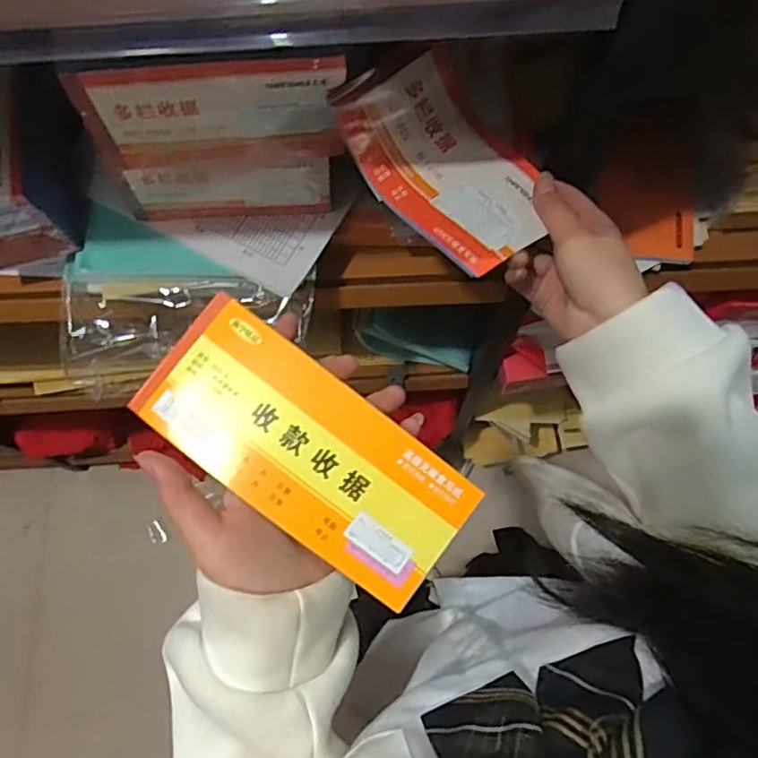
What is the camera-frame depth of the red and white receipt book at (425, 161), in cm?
40.5
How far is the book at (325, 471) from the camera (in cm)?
30.2
